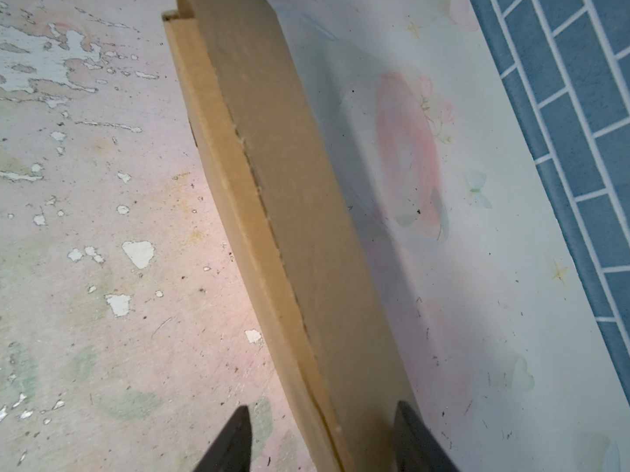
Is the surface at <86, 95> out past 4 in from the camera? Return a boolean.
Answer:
True
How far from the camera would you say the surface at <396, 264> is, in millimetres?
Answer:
Approx. 286 mm.
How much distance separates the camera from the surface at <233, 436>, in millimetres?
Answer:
Approx. 76 mm.
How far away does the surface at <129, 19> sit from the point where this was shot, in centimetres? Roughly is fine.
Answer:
Approx. 25 cm.
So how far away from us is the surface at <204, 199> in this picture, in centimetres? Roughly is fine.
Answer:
Approx. 24 cm.
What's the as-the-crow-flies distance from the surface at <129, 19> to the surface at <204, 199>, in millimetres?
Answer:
Approx. 151 mm.
